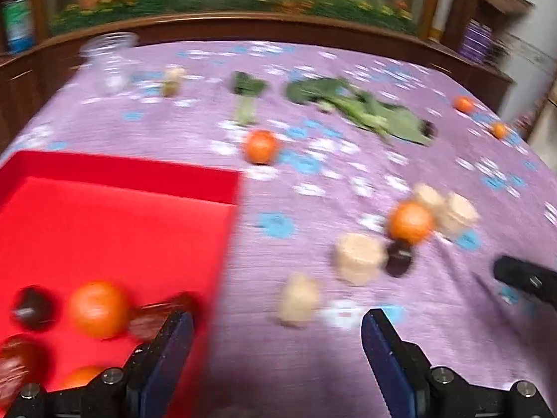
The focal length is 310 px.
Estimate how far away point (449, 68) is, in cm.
119.4
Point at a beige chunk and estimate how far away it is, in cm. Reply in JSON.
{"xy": [360, 257], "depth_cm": 19.1}
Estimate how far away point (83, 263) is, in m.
0.18
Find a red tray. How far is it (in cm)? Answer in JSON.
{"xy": [56, 221], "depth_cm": 20.3}
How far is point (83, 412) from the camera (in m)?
0.06
